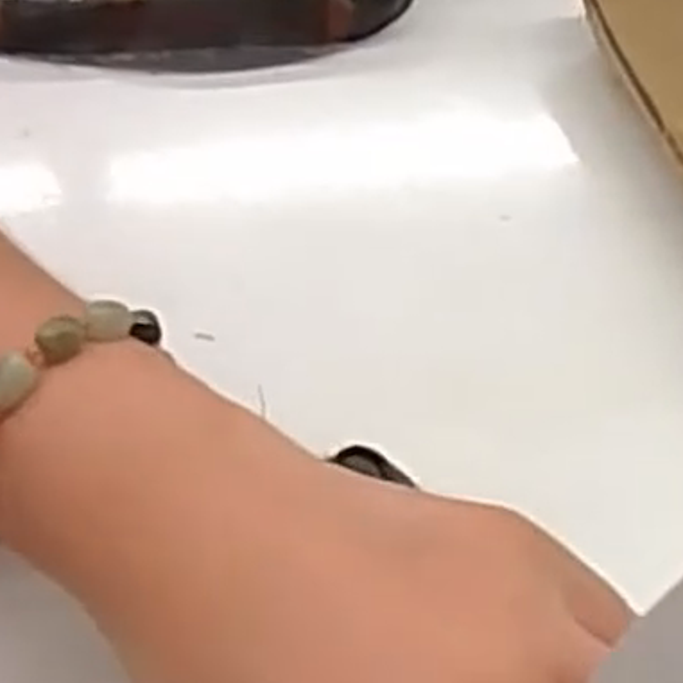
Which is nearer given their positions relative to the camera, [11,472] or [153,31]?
[11,472]

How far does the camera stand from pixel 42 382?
282 mm

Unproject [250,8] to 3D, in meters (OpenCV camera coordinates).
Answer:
(-0.036, -0.129, 0.474)

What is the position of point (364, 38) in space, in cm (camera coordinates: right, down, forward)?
(0.9, -12.3, 49.6)

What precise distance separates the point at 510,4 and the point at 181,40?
0.466 feet

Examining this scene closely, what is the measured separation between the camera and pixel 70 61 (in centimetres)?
47.0

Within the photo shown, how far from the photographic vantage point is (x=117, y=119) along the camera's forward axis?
18.36 inches

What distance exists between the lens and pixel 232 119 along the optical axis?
1.561 ft

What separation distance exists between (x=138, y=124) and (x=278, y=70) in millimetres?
59

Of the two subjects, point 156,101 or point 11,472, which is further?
point 156,101

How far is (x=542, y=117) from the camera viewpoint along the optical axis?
18.94 inches

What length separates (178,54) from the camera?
472mm

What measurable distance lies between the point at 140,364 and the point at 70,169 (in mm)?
192

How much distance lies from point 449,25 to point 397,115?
5.5 cm

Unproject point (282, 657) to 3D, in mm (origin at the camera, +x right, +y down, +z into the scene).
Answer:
(-11, 60, 241)

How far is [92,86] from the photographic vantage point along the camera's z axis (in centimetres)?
46.7

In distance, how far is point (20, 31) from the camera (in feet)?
1.53

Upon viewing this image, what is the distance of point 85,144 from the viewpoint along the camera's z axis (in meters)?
0.46

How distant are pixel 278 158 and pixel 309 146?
1.3 centimetres

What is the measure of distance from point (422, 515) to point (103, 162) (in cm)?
24.9

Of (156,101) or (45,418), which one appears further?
(156,101)
